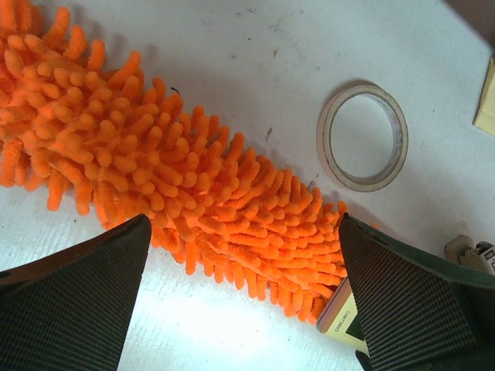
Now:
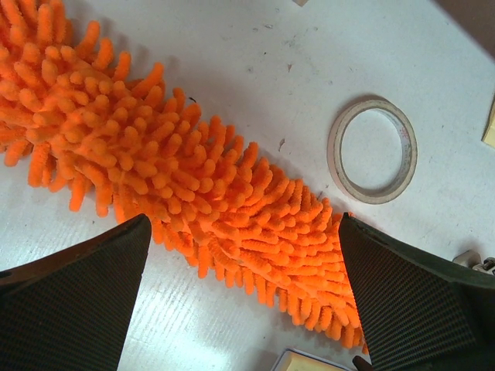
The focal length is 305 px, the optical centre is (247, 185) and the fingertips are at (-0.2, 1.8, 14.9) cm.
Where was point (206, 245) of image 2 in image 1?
[192, 241]
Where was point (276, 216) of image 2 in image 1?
[264, 208]
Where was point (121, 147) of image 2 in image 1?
[98, 142]
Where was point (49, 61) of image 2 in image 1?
[13, 51]
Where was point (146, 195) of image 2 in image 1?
[127, 191]
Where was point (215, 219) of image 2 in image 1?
[200, 214]
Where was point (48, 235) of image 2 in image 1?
[27, 236]
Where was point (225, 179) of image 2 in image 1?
[209, 172]
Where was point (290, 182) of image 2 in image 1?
[278, 173]
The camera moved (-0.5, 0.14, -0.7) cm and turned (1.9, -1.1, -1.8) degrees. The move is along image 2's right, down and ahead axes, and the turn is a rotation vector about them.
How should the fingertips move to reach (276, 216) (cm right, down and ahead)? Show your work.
In image 1: (264, 208)
Lens distortion: small
Without the rotation = (264, 208) rotated by (-1.9, 1.1, 1.8) degrees = (269, 219)
Shift in x = 269 - 276 = -7 px, too small to triangulate
Estimated depth ~ 20.7 cm
Right of the camera = (x - centre x) * depth / focal length = (276 - 247) * 20.7 / 305 = 2.0 cm
Down from the camera = (y - centre y) * depth / focal length = (216 - 185) * 20.7 / 305 = 2.1 cm
Offset = (right, down, depth) - fingertips = (2.0, 2.1, 20.7) - (-0.2, 1.8, 14.9) = (2.2, 0.3, 5.8) cm
Would closing now pinch that exact spot? no
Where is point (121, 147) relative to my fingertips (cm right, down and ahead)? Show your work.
In image 1: (98, 142)
Lens distortion: small
Without the rotation = (98, 142) rotated by (-1.9, 1.1, 1.8) degrees = (107, 148)
Shift in x = 107 - 121 = -14 px
Pixels from centre = 107 - 247 = -140 px
Depth = (focal length * move right - pixels from centre * move ahead) / shift = (305 * (-0.5) - (-140) * (-0.7)) / (-14) = (-152.5 - 98) / (-14) = -250.5 / (-14) = 17.9 cm
Right of the camera = (x - centre x) * depth / focal length = (121 - 247) * 17.9 / 305 = -7.4 cm
Down from the camera = (y - centre y) * depth / focal length = (147 - 185) * 17.9 / 305 = -2.2 cm
Offset = (right, down, depth) - fingertips = (-7.4, -2.2, 17.9) - (-0.2, 1.8, 14.9) = (-7.2, -4.0, 3.0) cm
Would closing now pinch that exact spot? no
